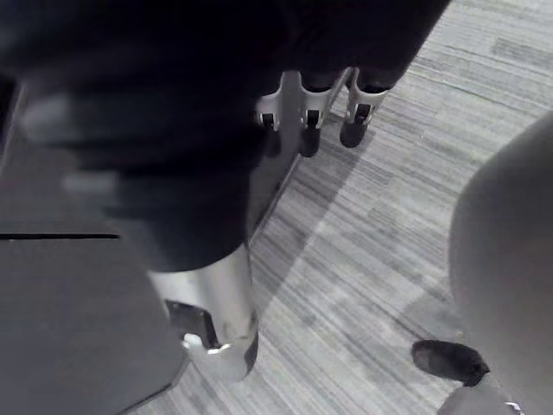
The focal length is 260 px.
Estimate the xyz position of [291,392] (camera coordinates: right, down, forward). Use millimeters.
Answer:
(57, 465, 673)

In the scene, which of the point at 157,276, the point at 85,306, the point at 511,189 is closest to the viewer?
the point at 157,276

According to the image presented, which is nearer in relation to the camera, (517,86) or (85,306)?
(85,306)

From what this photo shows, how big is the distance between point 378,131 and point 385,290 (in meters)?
0.368

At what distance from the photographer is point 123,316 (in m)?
0.316

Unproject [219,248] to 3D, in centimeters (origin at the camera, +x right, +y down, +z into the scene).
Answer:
(-1.2, 0.8, 6.0)

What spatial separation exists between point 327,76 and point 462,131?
60.5cm

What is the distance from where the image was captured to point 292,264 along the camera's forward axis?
2.300 ft

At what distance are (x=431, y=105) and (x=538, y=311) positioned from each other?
578 millimetres

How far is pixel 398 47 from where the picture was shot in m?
0.070

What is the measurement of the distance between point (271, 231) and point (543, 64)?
66.5cm

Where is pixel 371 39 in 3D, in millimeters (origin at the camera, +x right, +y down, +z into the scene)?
(25, -43, 64)

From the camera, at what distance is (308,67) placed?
6.9 centimetres

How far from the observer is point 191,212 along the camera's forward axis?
5.3 cm

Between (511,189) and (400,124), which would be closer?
(511,189)

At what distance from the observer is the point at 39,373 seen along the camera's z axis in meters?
0.263

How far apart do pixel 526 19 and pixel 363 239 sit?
0.537m

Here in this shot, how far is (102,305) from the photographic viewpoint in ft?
0.927

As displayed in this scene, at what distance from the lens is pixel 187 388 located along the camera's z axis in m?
0.859

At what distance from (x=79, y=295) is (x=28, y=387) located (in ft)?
0.393

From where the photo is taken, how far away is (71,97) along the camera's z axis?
41 mm

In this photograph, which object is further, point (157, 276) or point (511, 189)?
point (511, 189)

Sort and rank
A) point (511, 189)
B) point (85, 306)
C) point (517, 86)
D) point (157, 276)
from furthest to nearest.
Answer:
point (517, 86) → point (85, 306) → point (511, 189) → point (157, 276)
